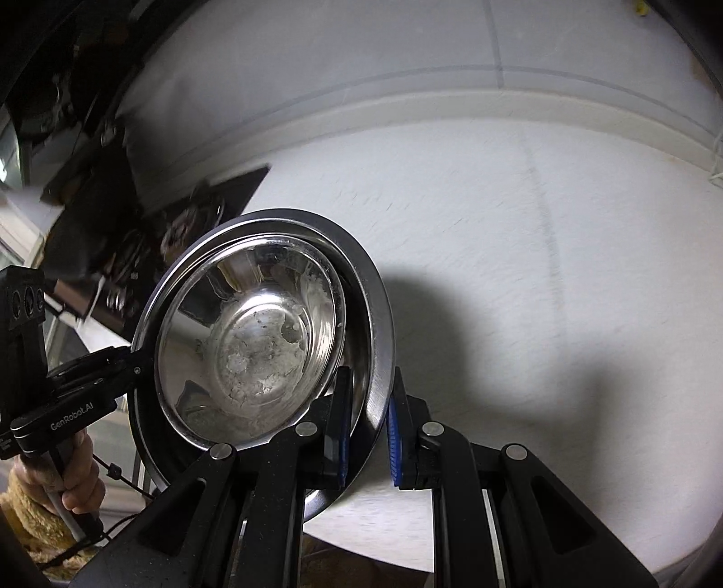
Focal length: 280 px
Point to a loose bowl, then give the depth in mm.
253,344, 167mm
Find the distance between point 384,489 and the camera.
The camera is 163mm from point 384,489.
